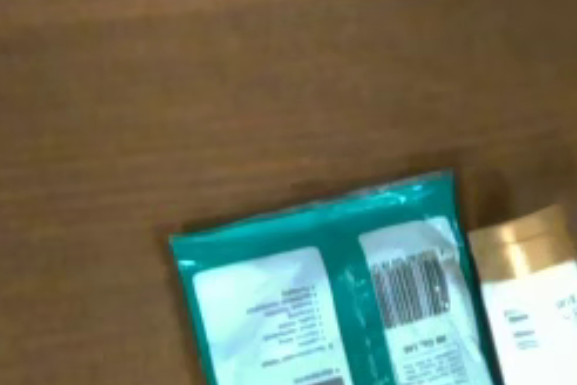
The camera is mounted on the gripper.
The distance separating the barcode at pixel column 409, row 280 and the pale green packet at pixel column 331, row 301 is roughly 4.0cm.
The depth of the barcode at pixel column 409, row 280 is 37.3cm.
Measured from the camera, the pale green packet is 36.2cm away.
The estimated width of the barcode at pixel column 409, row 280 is 3.5cm.
